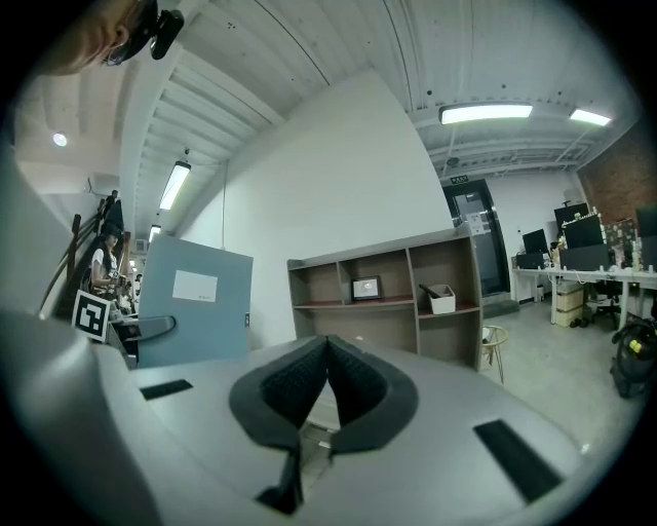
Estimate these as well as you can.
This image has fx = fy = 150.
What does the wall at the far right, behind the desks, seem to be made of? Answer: Reddish-brown brick
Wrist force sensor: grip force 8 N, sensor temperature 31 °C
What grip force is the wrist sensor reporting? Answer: The wrist sensor is reporting a grip force of 8 N.
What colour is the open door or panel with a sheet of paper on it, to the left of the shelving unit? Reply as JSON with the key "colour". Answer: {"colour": "blue-grey"}
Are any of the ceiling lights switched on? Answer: Yes, several of the ceiling lights are on.
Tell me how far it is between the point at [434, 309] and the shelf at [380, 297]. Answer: 253 mm
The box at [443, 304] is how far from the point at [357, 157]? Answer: 873 mm
